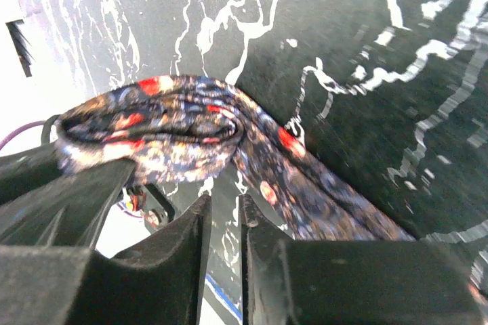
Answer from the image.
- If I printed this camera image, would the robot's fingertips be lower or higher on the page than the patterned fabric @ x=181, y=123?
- In the camera image, the robot's fingertips appear lower than the patterned fabric @ x=181, y=123.
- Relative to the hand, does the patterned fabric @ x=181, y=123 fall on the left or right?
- My answer: left.
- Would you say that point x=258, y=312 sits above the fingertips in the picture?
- No.
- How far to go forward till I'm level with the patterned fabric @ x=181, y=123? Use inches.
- 1.2 inches in the pointing direction.
